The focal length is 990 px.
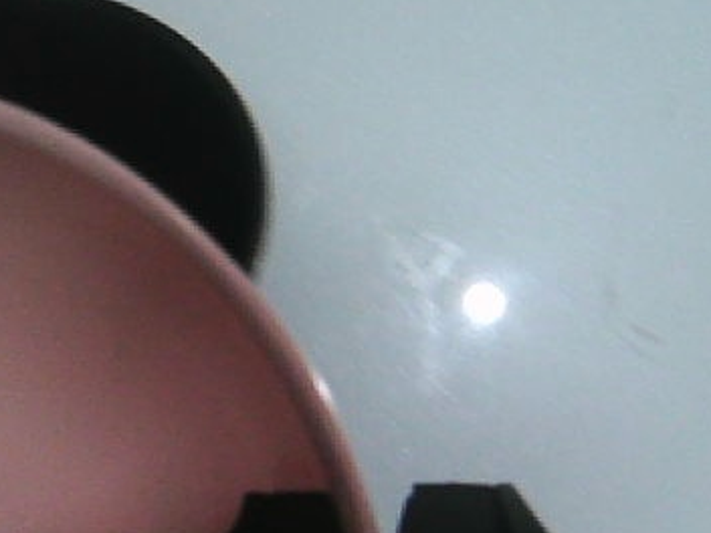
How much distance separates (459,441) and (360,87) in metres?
0.151

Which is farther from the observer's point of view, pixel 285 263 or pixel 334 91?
pixel 334 91

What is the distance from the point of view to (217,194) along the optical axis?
268mm

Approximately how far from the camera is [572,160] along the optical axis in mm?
379

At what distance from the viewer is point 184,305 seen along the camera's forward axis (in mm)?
139

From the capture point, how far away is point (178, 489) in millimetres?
151

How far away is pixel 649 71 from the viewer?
402 millimetres

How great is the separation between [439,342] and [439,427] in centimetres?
3.1

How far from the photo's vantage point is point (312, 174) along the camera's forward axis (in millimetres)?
372

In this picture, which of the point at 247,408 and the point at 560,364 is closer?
the point at 247,408

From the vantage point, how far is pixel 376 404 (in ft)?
1.069

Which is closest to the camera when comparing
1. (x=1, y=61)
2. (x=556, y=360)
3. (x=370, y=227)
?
(x=1, y=61)

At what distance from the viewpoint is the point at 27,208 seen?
13.2 cm

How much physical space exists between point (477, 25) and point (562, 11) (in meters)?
0.037

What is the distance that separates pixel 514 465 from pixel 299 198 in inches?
4.91

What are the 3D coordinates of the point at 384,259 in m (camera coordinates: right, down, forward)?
(0.011, -0.003, 0.354)

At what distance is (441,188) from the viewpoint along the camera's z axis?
0.371 meters

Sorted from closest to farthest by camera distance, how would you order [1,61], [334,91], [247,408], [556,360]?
[247,408] < [1,61] < [556,360] < [334,91]

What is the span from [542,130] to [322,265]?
10.5 centimetres

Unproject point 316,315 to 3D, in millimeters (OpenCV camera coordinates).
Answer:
(-14, 17, 342)

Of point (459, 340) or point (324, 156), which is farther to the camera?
point (324, 156)

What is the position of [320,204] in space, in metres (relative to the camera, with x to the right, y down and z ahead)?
(-0.013, -0.023, 0.366)

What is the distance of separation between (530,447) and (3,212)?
0.224 metres
